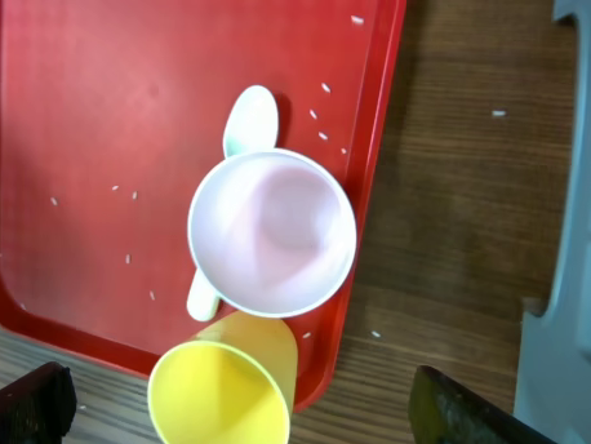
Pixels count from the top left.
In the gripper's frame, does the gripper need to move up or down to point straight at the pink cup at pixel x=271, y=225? down
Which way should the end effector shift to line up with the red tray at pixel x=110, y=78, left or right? left
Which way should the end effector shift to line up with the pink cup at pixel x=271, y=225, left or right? right
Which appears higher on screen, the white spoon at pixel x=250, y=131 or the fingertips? the white spoon at pixel x=250, y=131
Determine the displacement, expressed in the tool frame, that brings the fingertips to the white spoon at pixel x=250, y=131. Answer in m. right by 0.007 metres; up by 0.021 metres; forward by 0.186 metres
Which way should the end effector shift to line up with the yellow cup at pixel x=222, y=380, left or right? left
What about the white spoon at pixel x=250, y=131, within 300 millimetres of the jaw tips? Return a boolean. true
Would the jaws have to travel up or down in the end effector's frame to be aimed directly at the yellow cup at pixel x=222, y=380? down
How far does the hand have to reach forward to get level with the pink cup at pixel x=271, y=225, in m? 0.175 metres
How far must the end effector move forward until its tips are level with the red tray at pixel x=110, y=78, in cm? 23.8 centimetres
